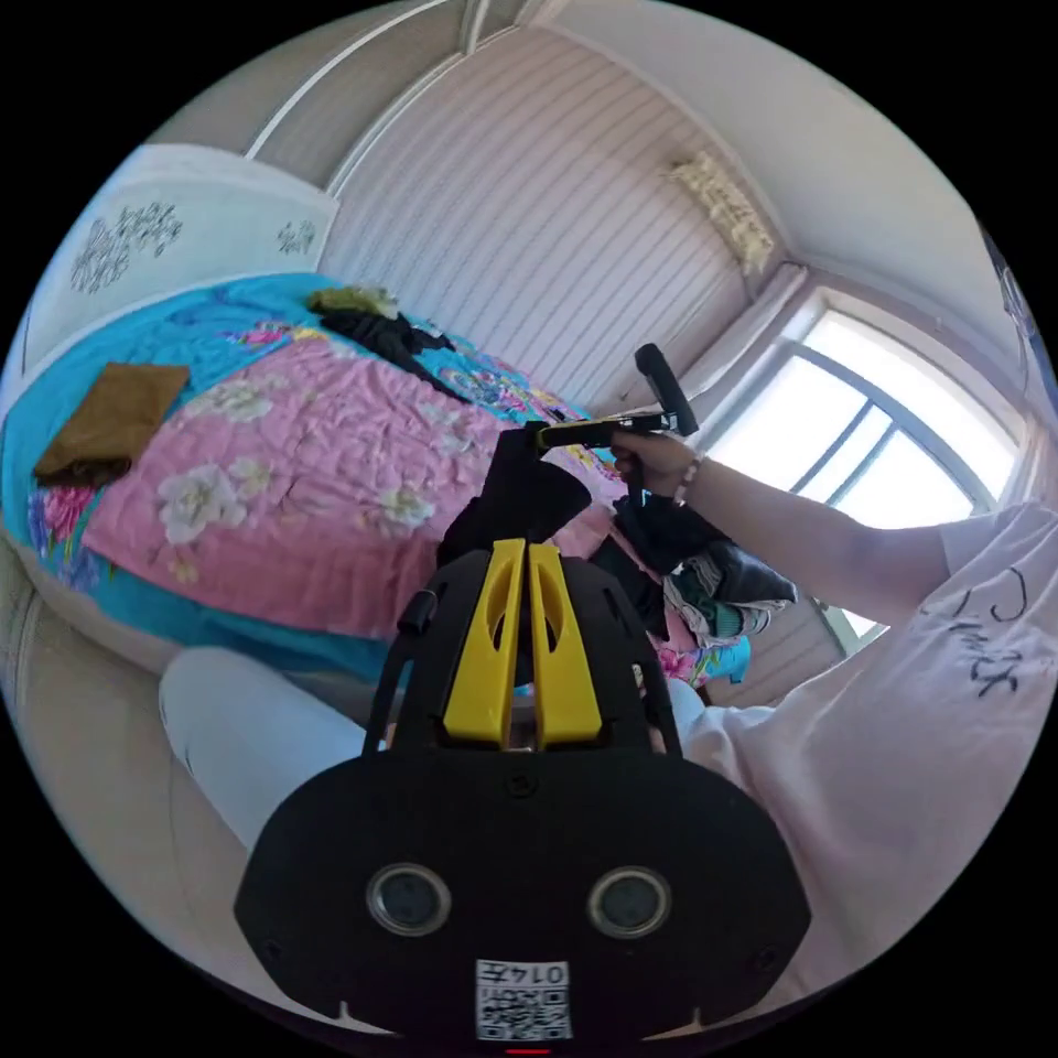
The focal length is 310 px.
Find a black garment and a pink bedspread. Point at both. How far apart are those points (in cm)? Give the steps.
Black garment: pixel (645, 593), depth ~ 84.9 cm
Pink bedspread: pixel (317, 486), depth ~ 41.5 cm
Offset across the image ~ 70.4 cm
Depth offset = 84.9 - 41.5 = 43.4 cm
Total distance = sqrt(offset across the image**2 + depth offset**2) = sqrt(70.4**2 + 43.4**2) = 82.7 cm
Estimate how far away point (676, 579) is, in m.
0.992
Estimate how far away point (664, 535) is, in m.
0.981
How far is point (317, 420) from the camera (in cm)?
51.8
